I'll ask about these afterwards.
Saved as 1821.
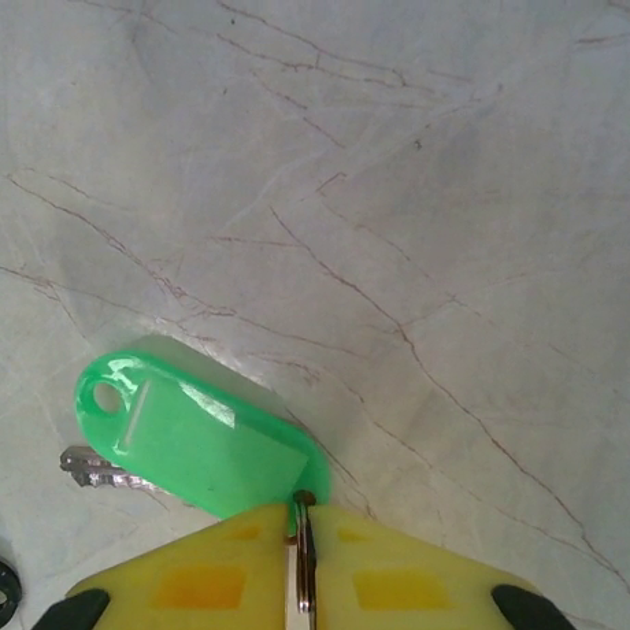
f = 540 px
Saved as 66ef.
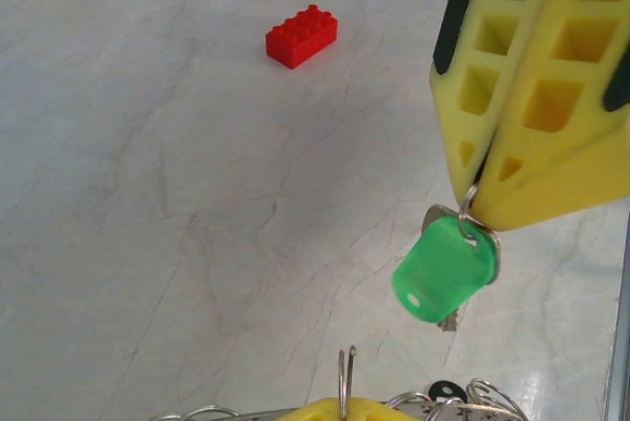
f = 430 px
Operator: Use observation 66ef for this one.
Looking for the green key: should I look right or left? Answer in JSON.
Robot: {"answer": "right"}
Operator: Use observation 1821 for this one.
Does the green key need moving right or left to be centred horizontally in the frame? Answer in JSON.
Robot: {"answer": "right"}
